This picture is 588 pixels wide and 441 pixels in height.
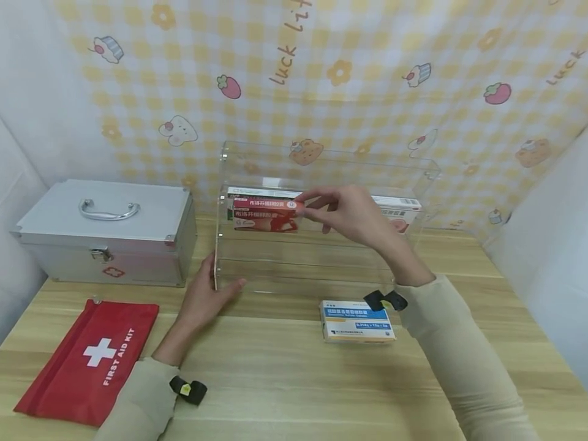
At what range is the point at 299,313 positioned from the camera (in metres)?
0.56

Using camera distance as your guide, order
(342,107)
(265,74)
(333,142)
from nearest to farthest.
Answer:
(265,74) → (342,107) → (333,142)

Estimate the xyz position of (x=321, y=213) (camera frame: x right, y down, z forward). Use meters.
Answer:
(0.038, -0.012, 0.405)

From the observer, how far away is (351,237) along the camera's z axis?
0.38 meters

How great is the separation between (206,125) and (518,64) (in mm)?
563

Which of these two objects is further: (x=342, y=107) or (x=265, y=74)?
(x=342, y=107)

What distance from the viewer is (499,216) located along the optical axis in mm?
745

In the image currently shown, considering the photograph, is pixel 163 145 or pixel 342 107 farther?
pixel 163 145

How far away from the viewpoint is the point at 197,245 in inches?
25.31

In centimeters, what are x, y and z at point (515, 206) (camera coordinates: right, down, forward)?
(49.6, -3.6, 69.3)

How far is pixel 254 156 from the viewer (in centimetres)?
58.4

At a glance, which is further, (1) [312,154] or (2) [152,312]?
(1) [312,154]

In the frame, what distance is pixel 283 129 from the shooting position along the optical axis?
0.53 meters

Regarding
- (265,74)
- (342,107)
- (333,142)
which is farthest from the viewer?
(333,142)

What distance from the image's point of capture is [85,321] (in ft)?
1.48

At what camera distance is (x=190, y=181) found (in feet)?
2.12

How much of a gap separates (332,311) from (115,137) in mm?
575

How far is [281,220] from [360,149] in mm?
256

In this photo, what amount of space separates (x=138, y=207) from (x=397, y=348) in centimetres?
54.4

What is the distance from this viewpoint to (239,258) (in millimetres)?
639

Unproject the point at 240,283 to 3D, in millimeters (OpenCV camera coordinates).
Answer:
(-98, 128, 518)

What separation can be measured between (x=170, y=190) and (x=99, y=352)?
32.0 centimetres

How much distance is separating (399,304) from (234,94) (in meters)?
0.44
